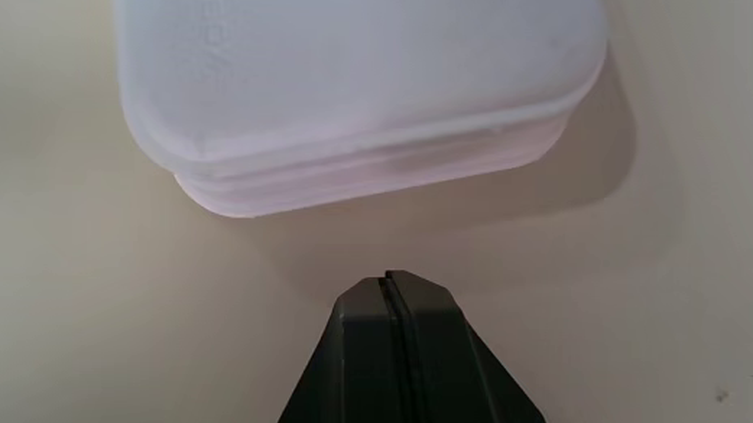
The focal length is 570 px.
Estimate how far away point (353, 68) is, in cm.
9.7
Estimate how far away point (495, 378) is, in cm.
6.7
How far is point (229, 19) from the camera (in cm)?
10.0
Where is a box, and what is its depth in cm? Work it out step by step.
Position in the image: (350, 28)
Edges: (117, 57), (604, 57)
Apparent size = 604 - 117 = 487 px
Real size ≈ 8.5 cm
Distance from the camera = focal length * real size / apparent size = 570 * 8.5 / 487 = 9.9 cm
